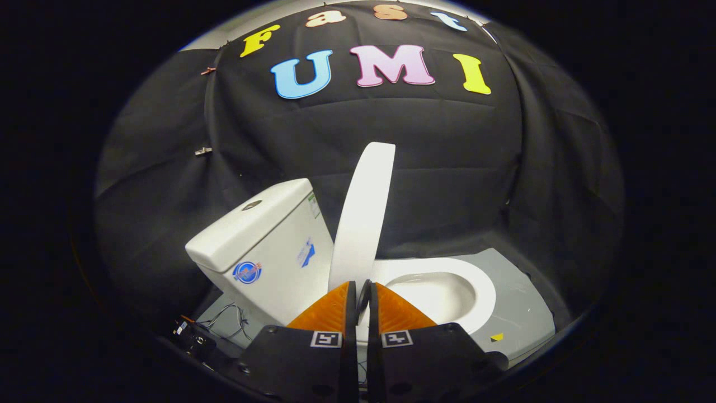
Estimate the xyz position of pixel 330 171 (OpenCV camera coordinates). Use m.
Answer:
(-0.159, -0.207, 0.859)

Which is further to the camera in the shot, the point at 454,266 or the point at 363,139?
the point at 363,139

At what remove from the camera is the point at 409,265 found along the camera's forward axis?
53.7 centimetres

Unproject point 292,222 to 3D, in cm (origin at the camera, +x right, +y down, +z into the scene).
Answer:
(-15.1, 3.3, 36.6)

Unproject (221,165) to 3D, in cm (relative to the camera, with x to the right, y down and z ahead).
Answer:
(-90.7, -31.7, 87.7)

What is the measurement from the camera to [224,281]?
19.2cm

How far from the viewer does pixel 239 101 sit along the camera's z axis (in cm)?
67.3

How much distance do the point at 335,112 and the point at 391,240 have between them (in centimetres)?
83.2

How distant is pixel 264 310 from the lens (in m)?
0.231

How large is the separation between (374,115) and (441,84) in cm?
36.8

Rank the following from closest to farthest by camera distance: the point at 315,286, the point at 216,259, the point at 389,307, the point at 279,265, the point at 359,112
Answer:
the point at 389,307, the point at 216,259, the point at 279,265, the point at 315,286, the point at 359,112

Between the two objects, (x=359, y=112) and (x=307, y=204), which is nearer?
(x=307, y=204)

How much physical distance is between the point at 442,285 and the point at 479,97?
937 millimetres

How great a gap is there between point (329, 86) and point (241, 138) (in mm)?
590

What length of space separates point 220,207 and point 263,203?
39.58 inches

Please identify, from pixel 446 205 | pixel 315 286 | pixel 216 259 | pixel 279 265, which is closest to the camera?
pixel 216 259

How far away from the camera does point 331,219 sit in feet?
3.292

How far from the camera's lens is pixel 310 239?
0.434 m

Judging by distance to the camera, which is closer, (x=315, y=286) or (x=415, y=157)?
(x=315, y=286)

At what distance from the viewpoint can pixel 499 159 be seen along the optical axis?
0.714 meters

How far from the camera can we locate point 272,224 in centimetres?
29.7

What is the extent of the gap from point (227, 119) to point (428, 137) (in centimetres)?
111.7

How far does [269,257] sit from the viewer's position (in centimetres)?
27.7
